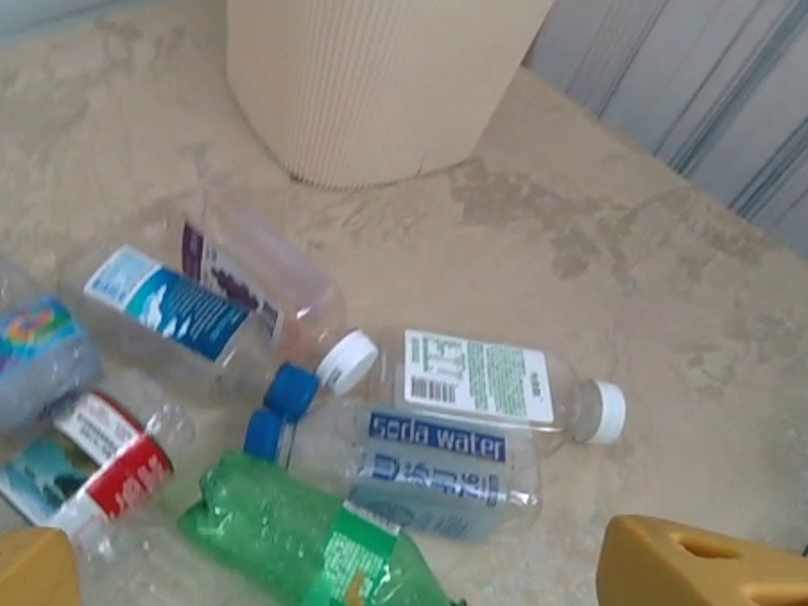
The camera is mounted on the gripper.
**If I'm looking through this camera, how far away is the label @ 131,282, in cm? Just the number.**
40.5

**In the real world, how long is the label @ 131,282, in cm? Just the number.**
8.9

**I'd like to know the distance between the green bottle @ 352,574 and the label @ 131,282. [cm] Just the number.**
20.2

